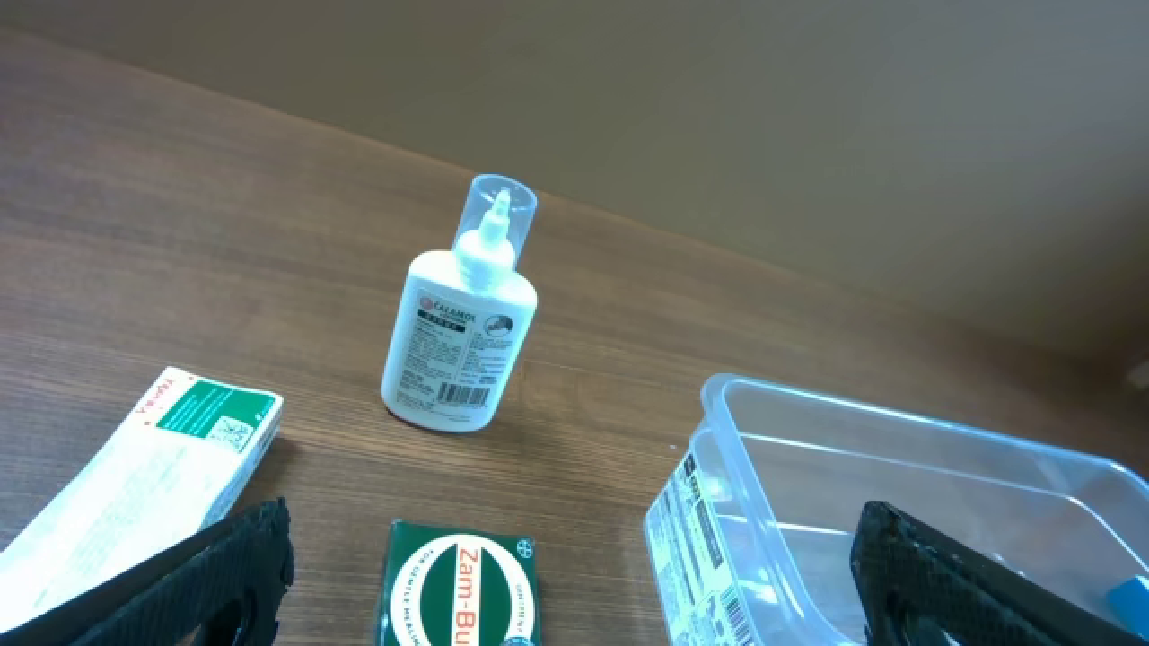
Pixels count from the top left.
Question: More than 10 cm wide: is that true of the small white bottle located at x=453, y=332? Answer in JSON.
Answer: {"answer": false}

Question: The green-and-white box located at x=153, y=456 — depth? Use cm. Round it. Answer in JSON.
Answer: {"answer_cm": 22}

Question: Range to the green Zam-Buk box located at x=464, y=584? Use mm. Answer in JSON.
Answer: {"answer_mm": 225}

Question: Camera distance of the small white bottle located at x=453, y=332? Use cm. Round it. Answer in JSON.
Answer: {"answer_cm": 27}

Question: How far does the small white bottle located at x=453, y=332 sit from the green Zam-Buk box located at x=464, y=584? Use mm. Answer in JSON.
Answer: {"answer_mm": 109}

